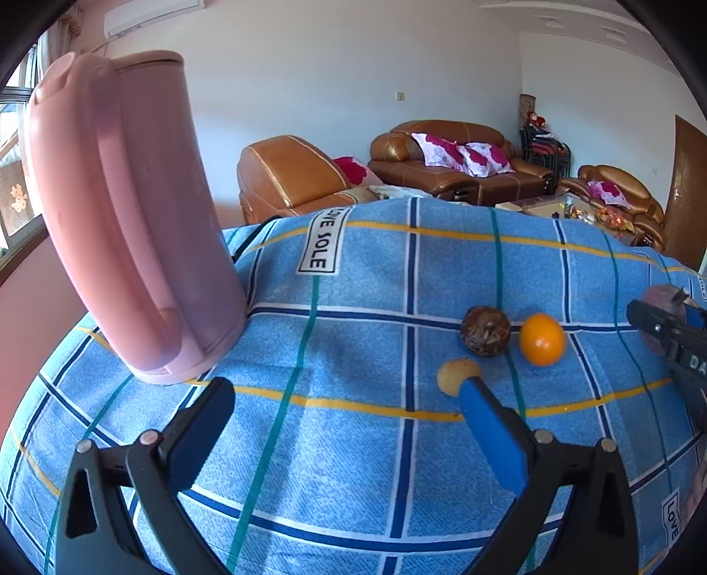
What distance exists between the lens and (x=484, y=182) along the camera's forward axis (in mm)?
1867

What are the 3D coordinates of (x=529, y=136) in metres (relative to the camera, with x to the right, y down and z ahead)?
(2.545, -2.295, 2.572)

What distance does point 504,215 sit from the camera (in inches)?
8.59

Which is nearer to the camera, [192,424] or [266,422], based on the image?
[192,424]

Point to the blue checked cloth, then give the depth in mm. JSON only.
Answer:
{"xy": [354, 442], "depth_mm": 137}

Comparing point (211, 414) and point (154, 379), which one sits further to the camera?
point (154, 379)

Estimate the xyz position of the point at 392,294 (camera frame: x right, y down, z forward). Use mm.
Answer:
(37, -6, 213)

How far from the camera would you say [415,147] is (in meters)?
1.996

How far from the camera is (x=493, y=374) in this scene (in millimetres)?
166

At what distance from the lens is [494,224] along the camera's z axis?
21.5cm

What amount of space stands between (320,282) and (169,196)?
13.5 centimetres

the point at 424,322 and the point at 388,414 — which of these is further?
the point at 424,322

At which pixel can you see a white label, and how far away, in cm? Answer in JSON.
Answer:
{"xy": [321, 241], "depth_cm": 23.0}

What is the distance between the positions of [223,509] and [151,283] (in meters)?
0.133

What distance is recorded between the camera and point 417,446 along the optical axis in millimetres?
132

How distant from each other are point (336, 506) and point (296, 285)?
168 mm

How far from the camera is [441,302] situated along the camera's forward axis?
21.0 centimetres

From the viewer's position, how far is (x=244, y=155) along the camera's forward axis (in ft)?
3.997

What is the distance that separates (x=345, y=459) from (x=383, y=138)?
255.9cm
